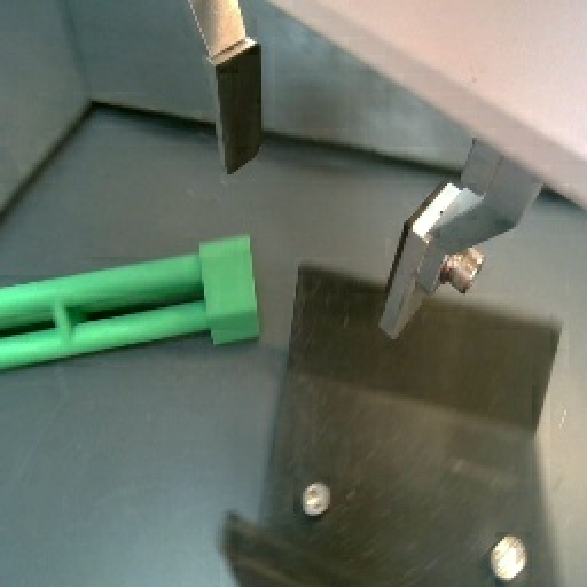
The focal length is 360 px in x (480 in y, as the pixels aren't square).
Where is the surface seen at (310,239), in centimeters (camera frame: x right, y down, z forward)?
(1.6, -2.7, 23.5)

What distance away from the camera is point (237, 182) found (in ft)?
0.859

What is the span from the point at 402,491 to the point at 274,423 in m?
0.062

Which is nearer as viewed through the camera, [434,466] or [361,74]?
[434,466]

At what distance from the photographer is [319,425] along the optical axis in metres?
0.167

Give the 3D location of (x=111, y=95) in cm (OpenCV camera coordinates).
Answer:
(-14.5, -12.4, 29.4)

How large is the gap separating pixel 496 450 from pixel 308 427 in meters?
0.086

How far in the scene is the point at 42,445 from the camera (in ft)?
0.550

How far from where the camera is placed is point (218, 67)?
0.425 feet

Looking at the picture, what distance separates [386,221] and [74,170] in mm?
230

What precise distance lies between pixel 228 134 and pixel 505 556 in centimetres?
16.6

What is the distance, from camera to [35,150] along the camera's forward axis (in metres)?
0.256

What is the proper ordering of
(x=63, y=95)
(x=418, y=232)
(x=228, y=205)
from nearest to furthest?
(x=418, y=232)
(x=228, y=205)
(x=63, y=95)

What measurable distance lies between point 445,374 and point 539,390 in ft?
0.136

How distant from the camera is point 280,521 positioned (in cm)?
14.7

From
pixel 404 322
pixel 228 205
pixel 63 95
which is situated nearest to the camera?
pixel 404 322

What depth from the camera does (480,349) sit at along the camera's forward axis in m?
0.165

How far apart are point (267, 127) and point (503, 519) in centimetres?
23.6

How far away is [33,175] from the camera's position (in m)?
0.254

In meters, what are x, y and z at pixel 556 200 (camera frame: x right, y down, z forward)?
(0.194, -0.052, 0.257)

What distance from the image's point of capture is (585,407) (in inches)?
7.11

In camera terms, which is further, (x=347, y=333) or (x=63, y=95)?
(x=63, y=95)

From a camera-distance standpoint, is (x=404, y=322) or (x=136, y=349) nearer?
(x=404, y=322)
